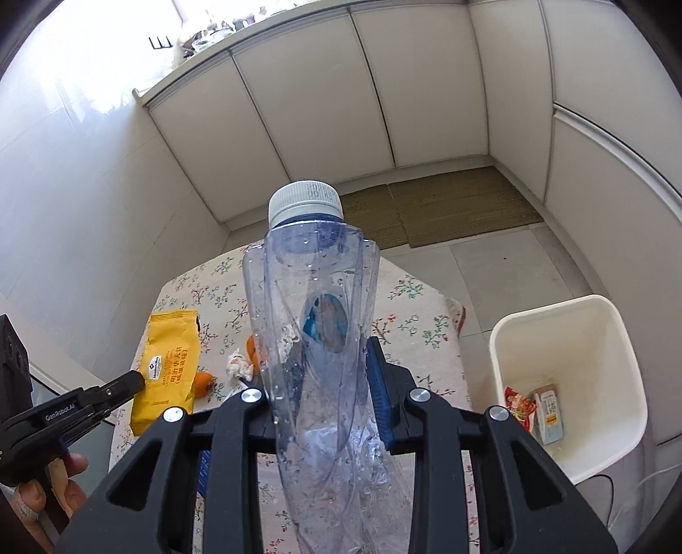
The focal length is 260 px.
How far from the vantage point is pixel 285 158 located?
0.903m

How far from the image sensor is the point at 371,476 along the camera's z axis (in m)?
0.080

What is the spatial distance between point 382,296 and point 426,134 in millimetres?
774

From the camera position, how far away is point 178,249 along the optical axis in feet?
2.760

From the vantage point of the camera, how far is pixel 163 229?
776mm

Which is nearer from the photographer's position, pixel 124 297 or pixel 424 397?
pixel 424 397

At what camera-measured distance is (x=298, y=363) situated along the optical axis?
0.282ft

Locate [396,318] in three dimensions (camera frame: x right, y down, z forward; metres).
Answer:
(0.079, 0.048, 0.334)

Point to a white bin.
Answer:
(630, 375)

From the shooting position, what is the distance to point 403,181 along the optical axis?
100.8cm

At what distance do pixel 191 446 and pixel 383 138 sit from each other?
0.996 metres

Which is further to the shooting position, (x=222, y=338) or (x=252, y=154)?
(x=252, y=154)

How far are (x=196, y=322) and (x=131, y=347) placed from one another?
0.587 m

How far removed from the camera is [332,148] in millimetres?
876

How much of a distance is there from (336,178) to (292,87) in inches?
15.90

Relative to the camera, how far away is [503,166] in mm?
819

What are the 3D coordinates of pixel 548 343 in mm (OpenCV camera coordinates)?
(315, 91, 287)

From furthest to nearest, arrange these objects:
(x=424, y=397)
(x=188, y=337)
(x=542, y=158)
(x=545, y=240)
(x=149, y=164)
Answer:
1. (x=149, y=164)
2. (x=545, y=240)
3. (x=542, y=158)
4. (x=188, y=337)
5. (x=424, y=397)
